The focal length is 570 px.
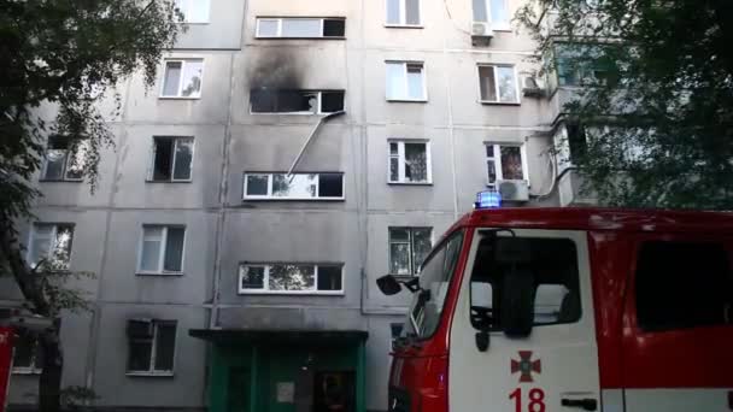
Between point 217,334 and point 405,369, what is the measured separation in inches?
417

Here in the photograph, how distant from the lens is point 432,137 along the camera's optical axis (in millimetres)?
17250

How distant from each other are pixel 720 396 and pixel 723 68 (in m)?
5.13

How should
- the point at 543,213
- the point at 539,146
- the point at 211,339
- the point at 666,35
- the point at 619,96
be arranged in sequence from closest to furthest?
the point at 543,213, the point at 666,35, the point at 619,96, the point at 211,339, the point at 539,146

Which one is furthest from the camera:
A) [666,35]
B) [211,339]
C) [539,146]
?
[539,146]

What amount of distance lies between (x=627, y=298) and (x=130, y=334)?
46.2 feet

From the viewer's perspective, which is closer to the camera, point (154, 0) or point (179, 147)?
point (154, 0)

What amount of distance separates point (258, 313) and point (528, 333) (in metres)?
12.4

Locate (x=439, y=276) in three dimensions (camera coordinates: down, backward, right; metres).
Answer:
(0.57, -4.65, 0.59)

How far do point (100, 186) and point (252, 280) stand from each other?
5283 millimetres

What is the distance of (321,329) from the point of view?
15234mm

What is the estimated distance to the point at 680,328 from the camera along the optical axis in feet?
13.5

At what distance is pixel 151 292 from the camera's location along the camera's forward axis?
15.7 m

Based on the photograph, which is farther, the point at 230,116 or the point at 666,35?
the point at 230,116

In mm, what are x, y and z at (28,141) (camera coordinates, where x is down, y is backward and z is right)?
(-1005, -8922, -5269)

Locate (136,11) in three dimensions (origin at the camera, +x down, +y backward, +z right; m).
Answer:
(-3.70, -10.89, -4.37)

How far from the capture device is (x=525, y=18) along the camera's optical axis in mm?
11023

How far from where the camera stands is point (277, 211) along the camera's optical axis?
53.5 ft

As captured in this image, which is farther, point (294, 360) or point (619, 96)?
point (294, 360)

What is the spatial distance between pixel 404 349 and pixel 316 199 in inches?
469

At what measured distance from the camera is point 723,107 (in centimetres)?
803

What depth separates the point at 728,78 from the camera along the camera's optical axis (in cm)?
796

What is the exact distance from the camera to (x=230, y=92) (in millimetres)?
17625
